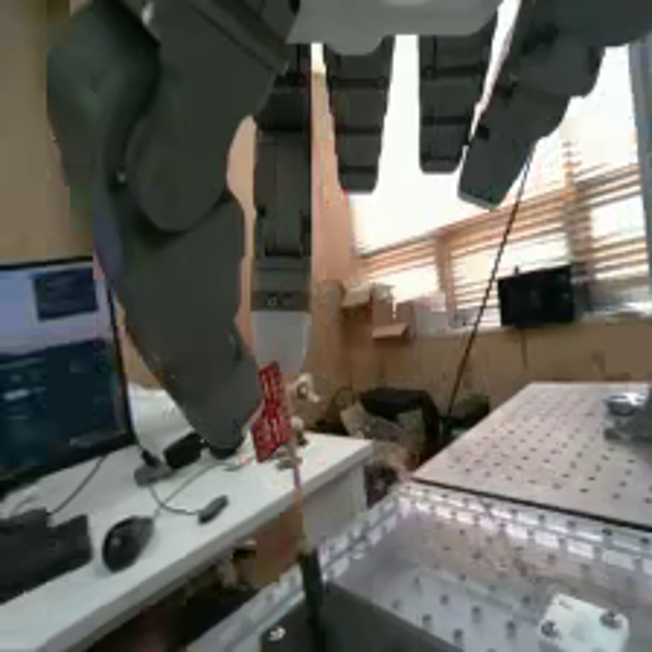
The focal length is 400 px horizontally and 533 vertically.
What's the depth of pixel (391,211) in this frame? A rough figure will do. 355 centimeters
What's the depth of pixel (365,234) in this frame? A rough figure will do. 378 centimeters
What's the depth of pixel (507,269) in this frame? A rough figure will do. 268 centimeters
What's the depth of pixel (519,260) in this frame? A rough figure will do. 261 centimeters
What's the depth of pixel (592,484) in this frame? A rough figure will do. 39 centimeters
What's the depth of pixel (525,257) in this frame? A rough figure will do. 258 centimeters
